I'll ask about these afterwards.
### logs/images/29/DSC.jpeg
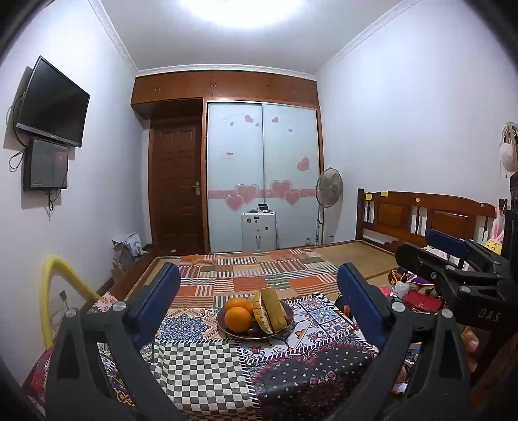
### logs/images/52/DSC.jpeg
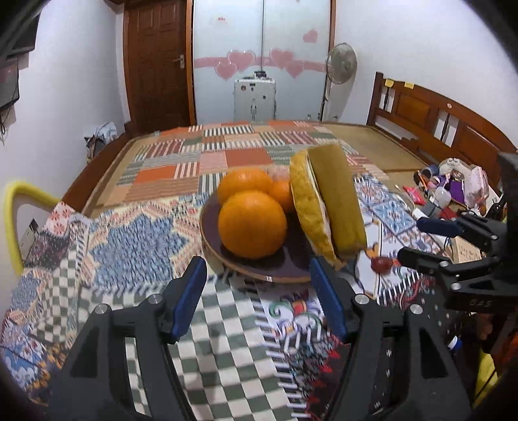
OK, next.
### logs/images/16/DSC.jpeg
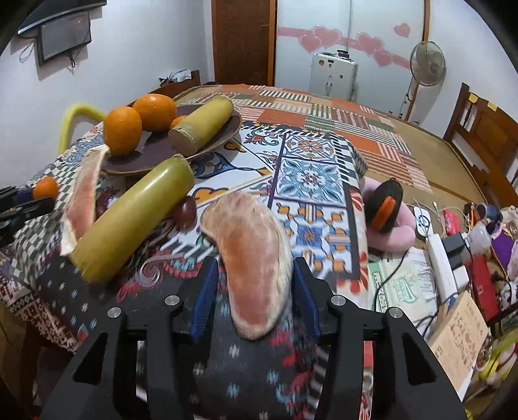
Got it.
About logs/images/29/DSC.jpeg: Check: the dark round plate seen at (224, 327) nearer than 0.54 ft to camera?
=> Nope
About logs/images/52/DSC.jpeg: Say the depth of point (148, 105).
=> Point (148, 105) is at a depth of 6.7 ft.
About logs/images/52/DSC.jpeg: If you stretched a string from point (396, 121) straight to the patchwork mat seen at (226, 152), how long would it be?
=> The 3D distance between point (396, 121) and the patchwork mat seen at (226, 152) comes to 4.3 ft.
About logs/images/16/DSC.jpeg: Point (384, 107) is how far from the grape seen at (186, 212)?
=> From the grape seen at (186, 212) to point (384, 107) it is 7.3 ft.
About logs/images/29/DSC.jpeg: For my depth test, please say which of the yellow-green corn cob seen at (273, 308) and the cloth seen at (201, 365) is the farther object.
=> Of the yellow-green corn cob seen at (273, 308) and the cloth seen at (201, 365), the more remote from the camera is the yellow-green corn cob.
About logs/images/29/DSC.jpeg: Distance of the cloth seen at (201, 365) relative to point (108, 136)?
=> The distance separating point (108, 136) and the cloth seen at (201, 365) is roughly 7.1 ft.
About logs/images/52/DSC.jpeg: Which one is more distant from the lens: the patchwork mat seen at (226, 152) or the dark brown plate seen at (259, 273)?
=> Between the patchwork mat seen at (226, 152) and the dark brown plate seen at (259, 273), the more distant from the lens is the patchwork mat.
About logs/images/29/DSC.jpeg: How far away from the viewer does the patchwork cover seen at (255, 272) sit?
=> From where the picture was taken, the patchwork cover seen at (255, 272) is about 4.0 ft away.
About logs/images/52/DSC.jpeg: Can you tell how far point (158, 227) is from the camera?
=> Relative to the camera, point (158, 227) sits at a depth of 0.8 ft.
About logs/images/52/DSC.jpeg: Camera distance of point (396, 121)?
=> The distance from the camera to point (396, 121) is 3.8 ft.
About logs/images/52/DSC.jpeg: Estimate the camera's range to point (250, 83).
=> The distance from the camera to point (250, 83) is 4.7 ft.
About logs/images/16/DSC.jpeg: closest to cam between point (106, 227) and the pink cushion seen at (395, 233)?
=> Of the pink cushion seen at (395, 233) and point (106, 227), the one nearer the lens is point (106, 227).
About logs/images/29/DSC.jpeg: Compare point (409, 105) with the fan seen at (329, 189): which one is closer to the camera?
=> Of the two, point (409, 105) and the fan seen at (329, 189), the one nearest the camera is point (409, 105).
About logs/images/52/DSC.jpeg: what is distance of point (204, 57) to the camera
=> Point (204, 57) is at a depth of 4.8 ft.
